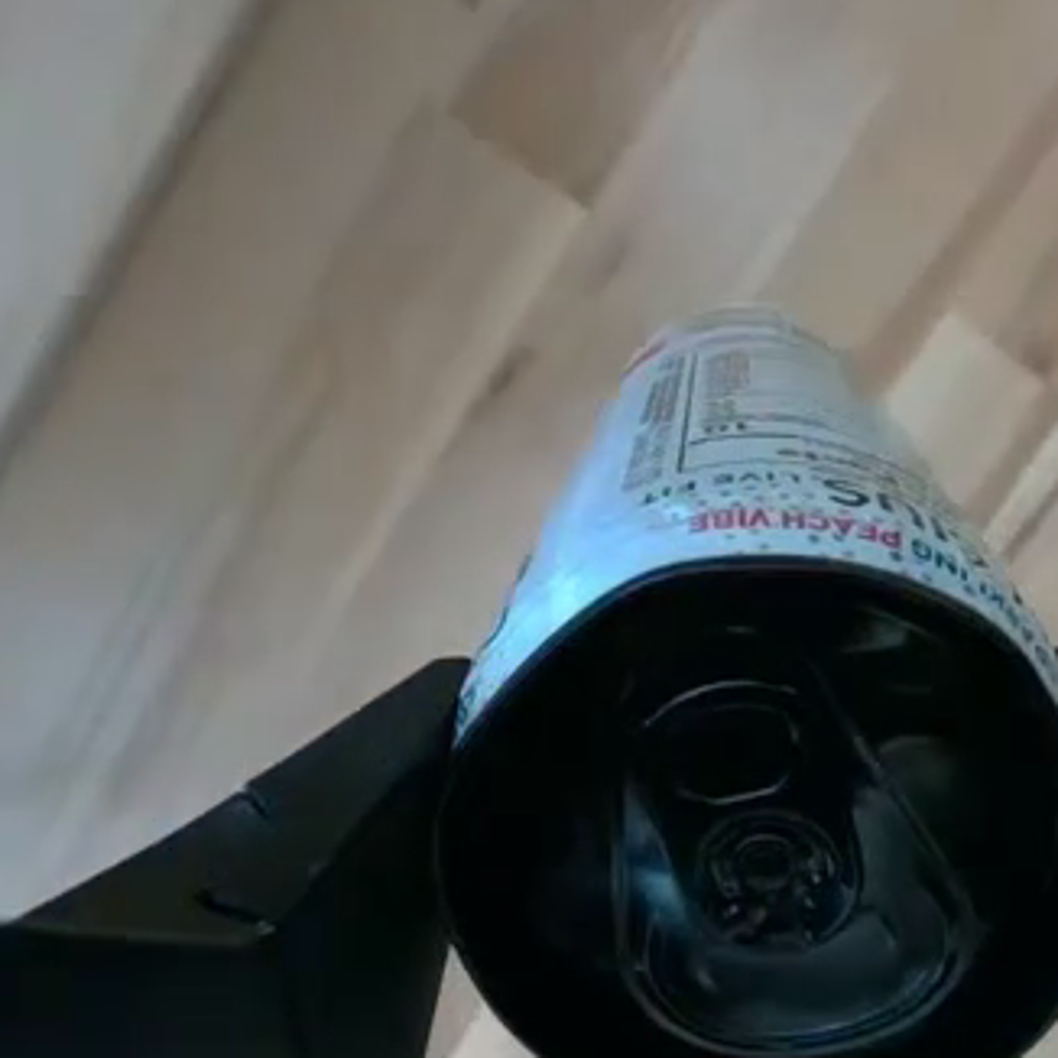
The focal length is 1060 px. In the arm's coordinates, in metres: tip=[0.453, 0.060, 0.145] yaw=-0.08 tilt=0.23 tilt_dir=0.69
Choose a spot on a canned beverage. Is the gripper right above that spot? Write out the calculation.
Canned beverage: pixel (770, 851)
Spot straight below the gripper: (750, 709)
Offset right in the image ≈ -0.005 m
Offset up in the image ≈ -0.003 m
Image right, in the arm's axes = (cos(yaw), sin(yaw)) = (cos(-0.08), sin(-0.08)) = (0.997, -0.080)
Image up, in the arm's axes = (-sin(yaw), cos(yaw)) = (0.080, 0.997)
Move = offset right × image right + offset up × image up = -0.005 × (0.997, -0.080) + (-0.003) × (0.080, 0.997) = (-0.005, -0.003) m
Target = tip + move = (0.453, 0.060) + (-0.005, -0.003) = (0.448, 0.057) m
Distance to move = √((-0.005)² + (-0.003)²) = 0.006 m
Lined up (within 0.02 m)? 0.006 < 0.02, so yes
